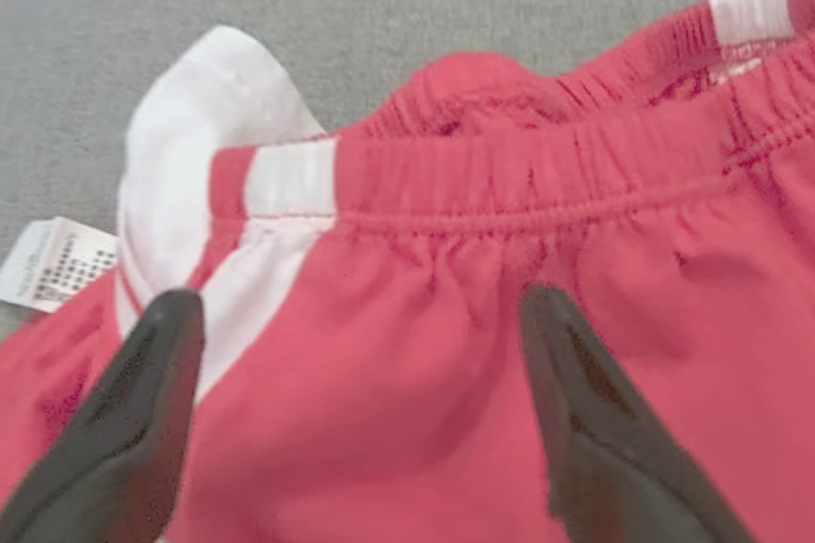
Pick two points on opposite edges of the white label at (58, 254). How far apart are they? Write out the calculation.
Actual size ≈ 3.0 cm
Edges: (40, 311), (70, 220)
Size in the image = √((70 − 40)² + (311 − 220)²) = 96 px
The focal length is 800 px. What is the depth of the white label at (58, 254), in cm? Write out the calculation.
Distance = focal length × actual size ÷ size in the image = 800 × 3.0 ÷ 96 = 25.0 cm
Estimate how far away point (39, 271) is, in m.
0.241
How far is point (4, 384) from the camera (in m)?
0.215
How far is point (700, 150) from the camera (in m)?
0.194
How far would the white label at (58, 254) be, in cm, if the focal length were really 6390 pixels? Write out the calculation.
Distance = focal length × actual size ÷ size in the image = 6390 × 3.0 ÷ 96 = 199.7 cm
